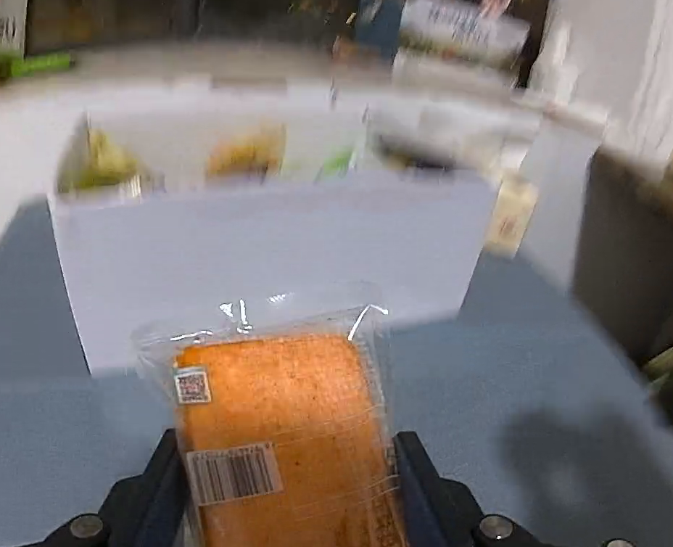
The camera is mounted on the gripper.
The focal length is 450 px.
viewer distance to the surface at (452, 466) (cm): 24
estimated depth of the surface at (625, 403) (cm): 30
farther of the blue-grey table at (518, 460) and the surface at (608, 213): surface at (608, 213)
